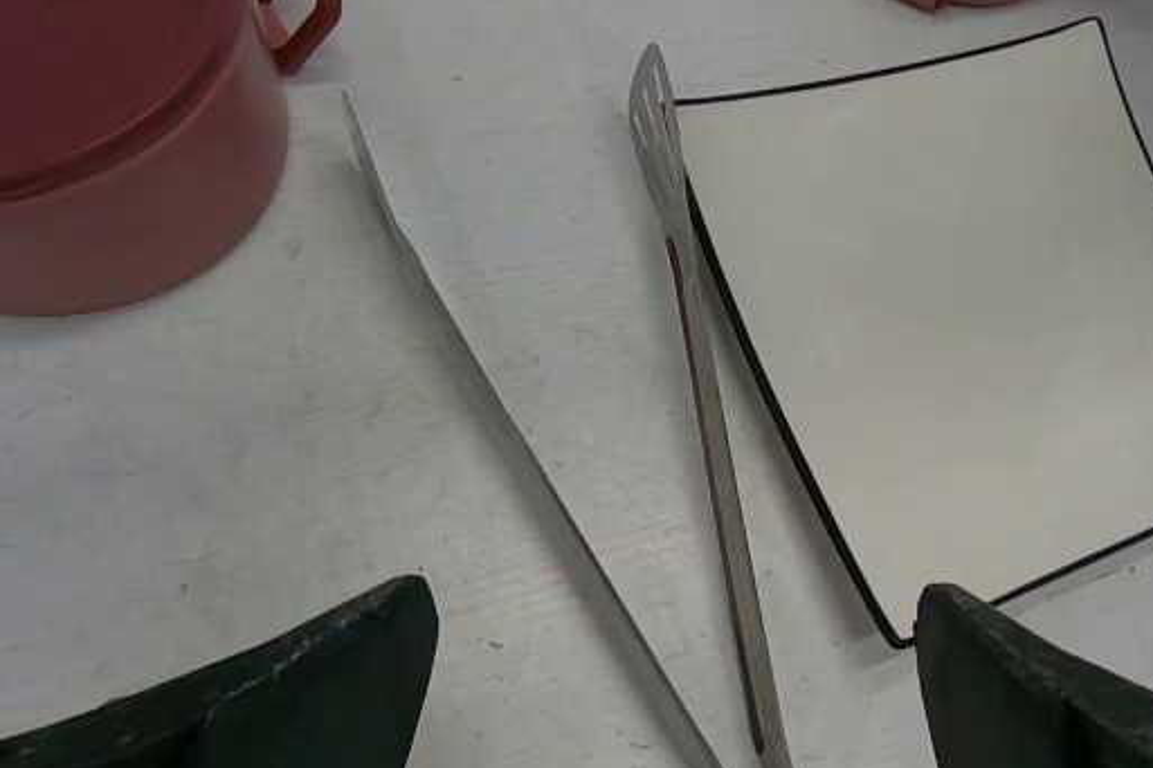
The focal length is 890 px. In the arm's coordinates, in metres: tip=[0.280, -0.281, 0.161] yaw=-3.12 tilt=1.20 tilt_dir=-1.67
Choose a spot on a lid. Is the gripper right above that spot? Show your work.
Lid: at (117, 46)
Going straight down, the gripper lands at: (559, 682)
Error right in the picture: about -0.134 m
Error up in the picture: about 0.157 m
Picture right, in the arm's axes = (cos(yaw), sin(yaw)) = (cos(-3.12), sin(-3.12)) = (-1.000, -0.022)
Picture up, in the arm's axes = (-sin(yaw), cos(yaw)) = (0.022, -1.000)
Move = error right * picture right + error up * picture up = -0.134 * (-1.000, -0.022) + 0.157 * (0.022, -1.000) = (0.137, -0.154) m
Target = tip + move = (0.280, -0.281) + (0.137, -0.154) = (0.417, -0.435) m
Length of the move = sqrt(0.137^2 + (-0.154)^2) = 0.206 m
Lined up (within 0.02 m)? 0.206 >= 0.02, so no
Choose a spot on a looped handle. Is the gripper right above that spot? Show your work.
Looped handle: at (293, 50)
Going straight down, the gripper lands at: (559, 682)
Error right in the picture: about -0.104 m
Error up in the picture: about 0.208 m
Picture right, in the arm's axes = (cos(yaw), sin(yaw)) = (cos(-3.12), sin(-3.12)) = (-1.000, -0.022)
Picture up, in the arm's axes = (-sin(yaw), cos(yaw)) = (0.022, -1.000)
Move = error right * picture right + error up * picture up = -0.104 * (-1.000, -0.022) + 0.208 * (0.022, -1.000) = (0.109, -0.206) m
Target = tip + move = (0.280, -0.281) + (0.109, -0.206) = (0.389, -0.487) m
Length of the move = sqrt(0.109^2 + (-0.206)^2) = 0.233 m
Lined up (within 0.02 m)? 0.233 >= 0.02, so no
